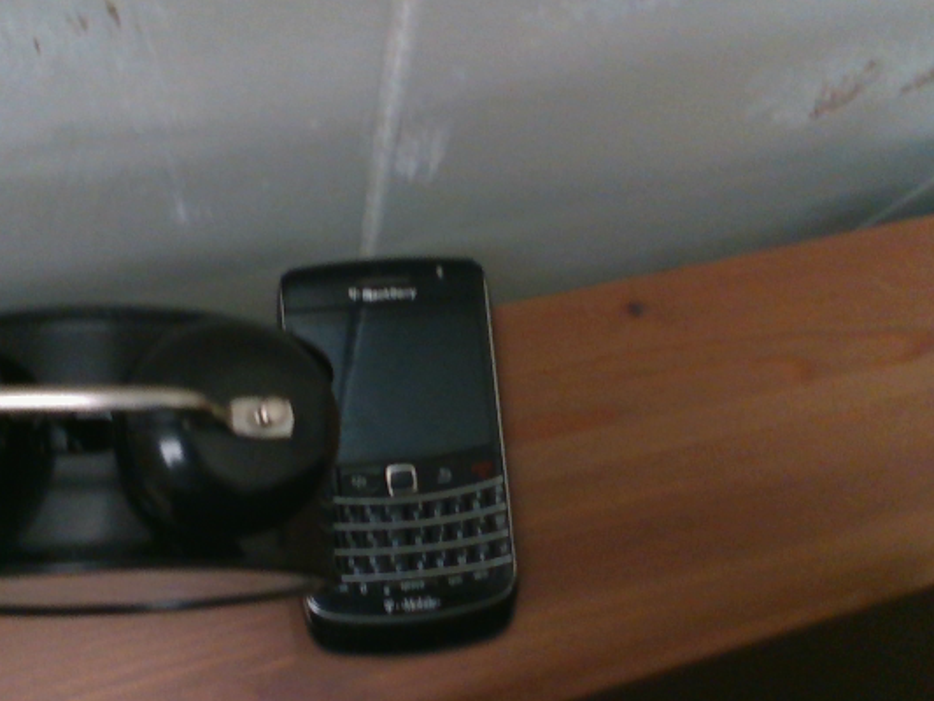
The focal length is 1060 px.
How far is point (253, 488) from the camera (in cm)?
20.0
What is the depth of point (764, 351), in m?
0.35
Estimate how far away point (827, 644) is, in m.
0.33
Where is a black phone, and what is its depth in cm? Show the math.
Pixel: (402, 451)
Edge pixels: (381, 262), (415, 632)
Span in the image = sqrt((415 - 381)**2 + (632 - 262)**2) = 372 px
True span ~ 11.1 cm
Distance from the camera = focal length * true span / span in the image = 1060 * 11.1 / 372 = 31.6 cm
